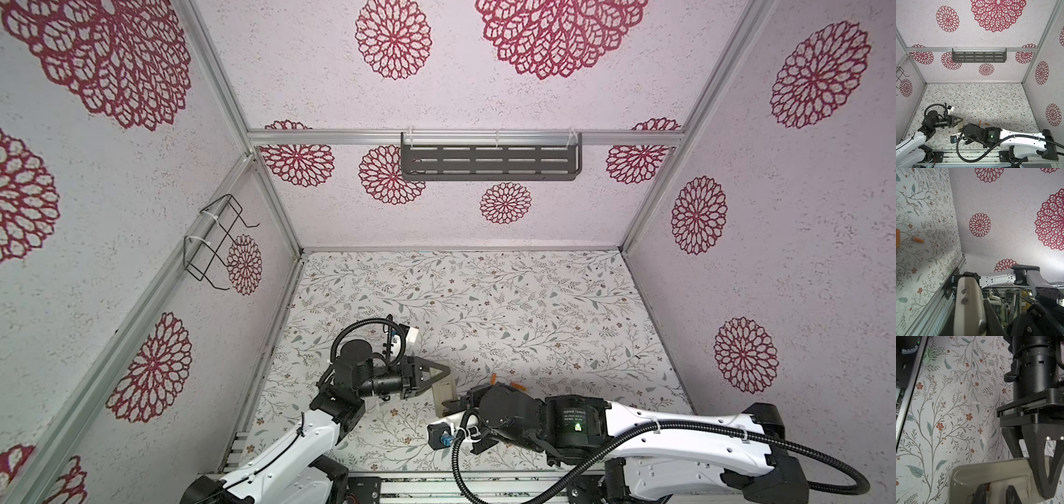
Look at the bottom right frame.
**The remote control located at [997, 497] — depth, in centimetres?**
Depth: 12.0 centimetres.

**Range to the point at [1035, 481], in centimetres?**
13.9 centimetres, roughly.

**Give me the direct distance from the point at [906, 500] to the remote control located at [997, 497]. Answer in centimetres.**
Roughly 21.0 centimetres.

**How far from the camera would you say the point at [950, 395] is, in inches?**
Estimated at 13.4 inches.

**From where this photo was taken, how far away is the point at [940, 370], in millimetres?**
Estimated at 342 millimetres.

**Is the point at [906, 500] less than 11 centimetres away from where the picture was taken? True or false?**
False.

